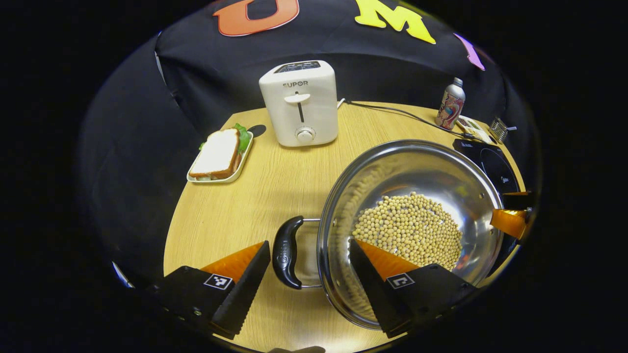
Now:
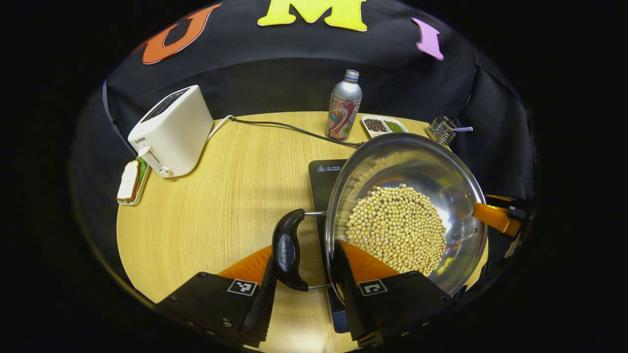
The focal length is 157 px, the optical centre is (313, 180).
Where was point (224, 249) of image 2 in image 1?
[237, 235]
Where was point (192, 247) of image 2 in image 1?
[208, 231]
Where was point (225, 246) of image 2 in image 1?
[239, 232]
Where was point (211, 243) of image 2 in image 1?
[226, 228]
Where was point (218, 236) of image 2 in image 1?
[234, 222]
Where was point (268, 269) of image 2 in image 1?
on the gripper
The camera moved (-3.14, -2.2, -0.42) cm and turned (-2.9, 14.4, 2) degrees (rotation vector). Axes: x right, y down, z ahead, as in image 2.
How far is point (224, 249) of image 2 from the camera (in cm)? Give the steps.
In image 1: (237, 235)
Lens distortion: too large to triangulate
Depth by eye ≈ 17.2 cm
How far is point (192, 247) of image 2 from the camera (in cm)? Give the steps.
In image 1: (208, 231)
Lens distortion: too large to triangulate
Depth by eye ≈ 16.0 cm
